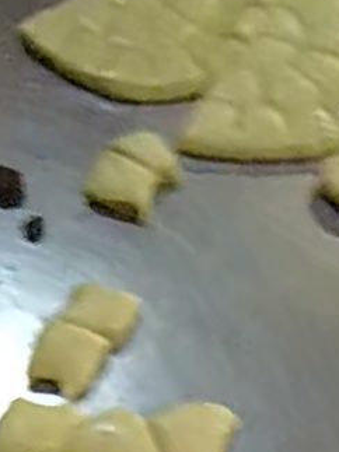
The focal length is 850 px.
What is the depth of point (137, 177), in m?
0.691
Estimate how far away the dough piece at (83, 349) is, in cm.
61.1
